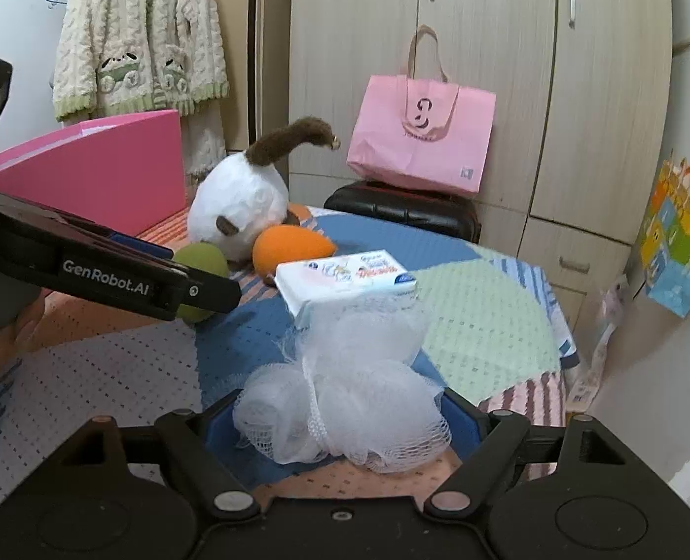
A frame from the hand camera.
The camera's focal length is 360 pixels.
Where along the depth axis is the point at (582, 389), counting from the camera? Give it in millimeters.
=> Somewhere near 885 mm.
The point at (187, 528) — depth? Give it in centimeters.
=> Looks like 4.3 cm.
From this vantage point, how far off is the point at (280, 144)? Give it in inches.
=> About 8.4 in from the camera.
